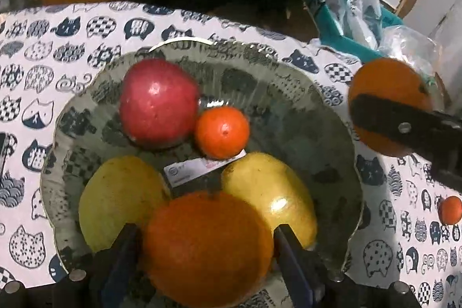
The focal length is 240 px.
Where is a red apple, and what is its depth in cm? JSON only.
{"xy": [160, 96], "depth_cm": 16.1}
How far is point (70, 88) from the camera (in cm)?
22.8
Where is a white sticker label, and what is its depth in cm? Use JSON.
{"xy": [177, 172], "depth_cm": 21.0}
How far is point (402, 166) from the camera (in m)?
0.234
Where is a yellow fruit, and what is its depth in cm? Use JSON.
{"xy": [258, 177], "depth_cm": 15.7}
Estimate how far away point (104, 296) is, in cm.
6.4
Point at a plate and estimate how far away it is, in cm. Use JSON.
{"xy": [293, 126], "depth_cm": 22.2}
